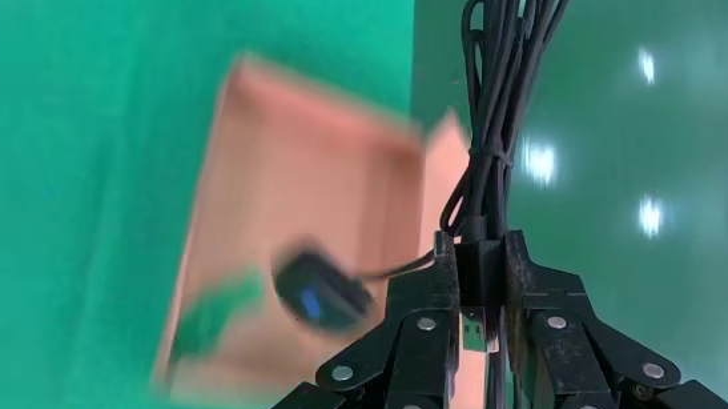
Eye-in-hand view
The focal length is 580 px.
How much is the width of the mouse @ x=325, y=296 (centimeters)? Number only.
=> 5.2
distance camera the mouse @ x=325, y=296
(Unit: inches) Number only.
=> 17.9
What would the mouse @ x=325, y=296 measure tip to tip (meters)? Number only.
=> 0.079
